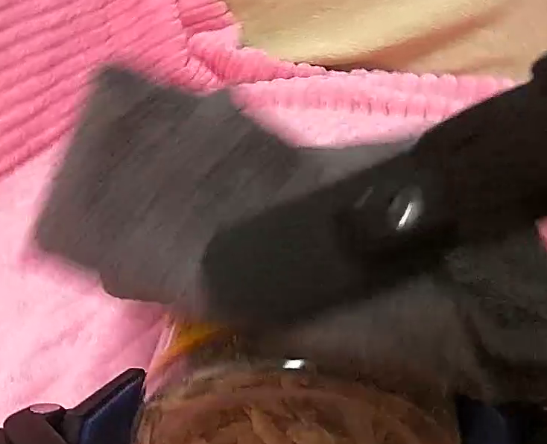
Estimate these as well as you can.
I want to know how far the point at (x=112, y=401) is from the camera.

12.0 centimetres

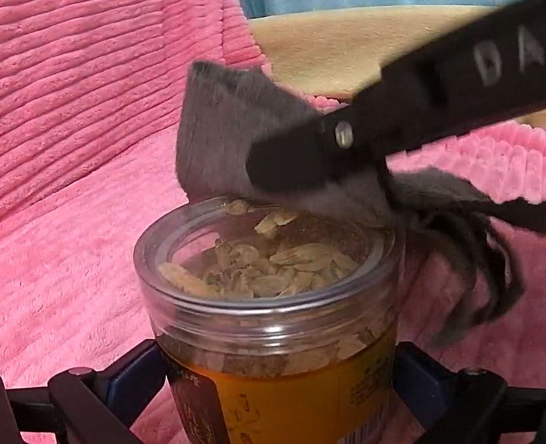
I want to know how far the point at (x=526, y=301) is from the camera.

22.9 centimetres

